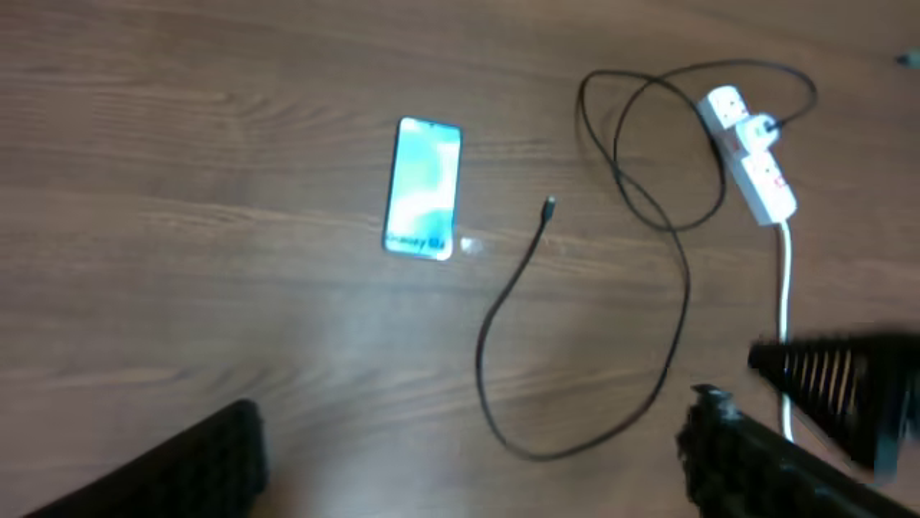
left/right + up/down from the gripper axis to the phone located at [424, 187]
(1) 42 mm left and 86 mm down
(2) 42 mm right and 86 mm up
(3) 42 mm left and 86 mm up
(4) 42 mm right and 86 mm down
1
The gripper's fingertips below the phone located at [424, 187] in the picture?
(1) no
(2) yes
2
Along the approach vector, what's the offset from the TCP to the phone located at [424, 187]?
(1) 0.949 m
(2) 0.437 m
2
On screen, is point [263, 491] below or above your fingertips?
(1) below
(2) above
1
